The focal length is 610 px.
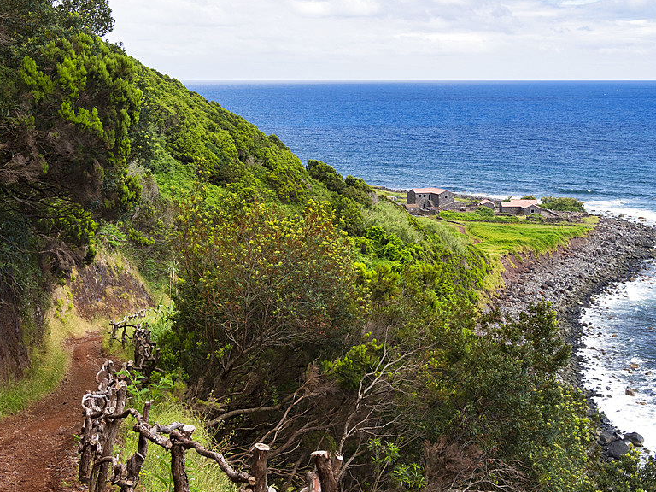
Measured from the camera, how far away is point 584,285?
58919mm

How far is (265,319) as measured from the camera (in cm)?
1467

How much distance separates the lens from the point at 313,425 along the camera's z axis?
14864 mm

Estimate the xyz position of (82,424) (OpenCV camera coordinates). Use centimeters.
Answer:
(-526, 382, 1341)

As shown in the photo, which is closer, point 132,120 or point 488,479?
point 488,479

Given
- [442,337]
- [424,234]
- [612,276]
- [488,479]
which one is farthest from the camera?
[612,276]

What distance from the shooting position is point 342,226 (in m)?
38.9

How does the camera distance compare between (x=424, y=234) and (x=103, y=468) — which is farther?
(x=424, y=234)

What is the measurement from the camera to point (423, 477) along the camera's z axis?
13.4 metres

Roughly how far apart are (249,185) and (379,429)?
77.3ft

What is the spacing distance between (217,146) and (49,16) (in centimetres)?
2526

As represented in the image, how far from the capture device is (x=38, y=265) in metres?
18.3

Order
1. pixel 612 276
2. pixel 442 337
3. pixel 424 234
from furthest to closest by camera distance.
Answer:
pixel 612 276
pixel 424 234
pixel 442 337

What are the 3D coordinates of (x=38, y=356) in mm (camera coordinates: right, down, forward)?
(-7987, 3060, 17333)

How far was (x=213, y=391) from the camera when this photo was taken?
562 inches

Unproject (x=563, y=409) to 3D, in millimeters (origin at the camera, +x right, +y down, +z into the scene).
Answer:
(6471, 4497, 16463)

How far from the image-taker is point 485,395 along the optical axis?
14622mm

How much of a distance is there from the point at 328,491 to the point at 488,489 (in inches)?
383

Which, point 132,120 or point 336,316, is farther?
point 132,120

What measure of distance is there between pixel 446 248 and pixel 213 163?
20.9m

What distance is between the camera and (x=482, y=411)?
1457 centimetres

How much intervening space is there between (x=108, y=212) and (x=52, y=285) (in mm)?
2979

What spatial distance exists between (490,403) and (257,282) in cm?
630
